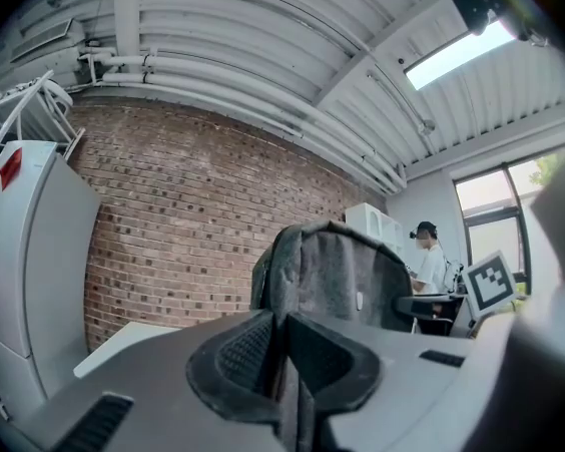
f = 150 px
Prompt: Estimate the true distance between the surface at (250, 169) and the surface at (398, 164). No need to be exact. Don't use digits.
Response: two hundred forty-two centimetres

Prompt: Estimate the true distance between the surface at (237, 272) and the surface at (205, 330). No need to be exact. Don't use digits.
Response: one hundred four centimetres

Prompt: Estimate the true distance between the surface at (207, 167) and the surface at (215, 215). No need to be exact. Don't use digits.
Response: forty centimetres

Prompt: Depth estimate for the surface at (237, 272), please. No need to be exact. Don't use digits.
Response: one hundred two centimetres

Prompt: How much distance separates the camera from the surface at (207, 167)? No need to be exact. Don't use digits.
Response: one hundred eight centimetres

